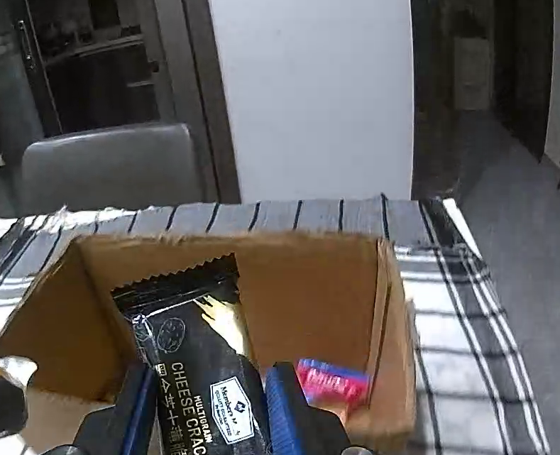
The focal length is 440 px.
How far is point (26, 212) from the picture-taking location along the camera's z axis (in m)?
0.729

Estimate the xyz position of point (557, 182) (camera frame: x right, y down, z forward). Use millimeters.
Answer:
(1634, -283, 2179)

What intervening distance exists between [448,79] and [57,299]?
11.391 feet

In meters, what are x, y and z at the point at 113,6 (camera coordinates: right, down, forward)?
(-1.338, -1.931, 3.212)

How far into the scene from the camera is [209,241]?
0.301m

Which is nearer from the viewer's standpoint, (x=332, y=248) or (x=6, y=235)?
(x=332, y=248)

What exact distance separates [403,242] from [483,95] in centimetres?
315.8

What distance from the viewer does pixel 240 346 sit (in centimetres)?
12.4

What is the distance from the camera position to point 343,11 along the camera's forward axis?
3.848 feet

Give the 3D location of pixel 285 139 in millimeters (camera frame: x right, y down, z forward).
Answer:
(23, -287, 1414)

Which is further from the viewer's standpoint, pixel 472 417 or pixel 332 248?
pixel 472 417

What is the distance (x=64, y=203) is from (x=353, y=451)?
75.9 cm

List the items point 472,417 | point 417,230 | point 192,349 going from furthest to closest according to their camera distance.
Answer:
1. point 417,230
2. point 472,417
3. point 192,349

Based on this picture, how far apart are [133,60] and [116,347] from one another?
10.535ft

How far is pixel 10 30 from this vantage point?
4.334ft

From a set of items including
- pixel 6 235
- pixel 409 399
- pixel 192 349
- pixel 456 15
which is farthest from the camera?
pixel 456 15

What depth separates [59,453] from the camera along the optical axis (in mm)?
70

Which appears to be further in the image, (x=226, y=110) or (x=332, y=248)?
(x=226, y=110)

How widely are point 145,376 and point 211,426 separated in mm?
23

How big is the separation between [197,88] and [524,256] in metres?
1.464

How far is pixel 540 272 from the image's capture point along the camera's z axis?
156.4 centimetres

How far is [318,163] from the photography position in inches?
57.07

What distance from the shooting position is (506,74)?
2.775 metres
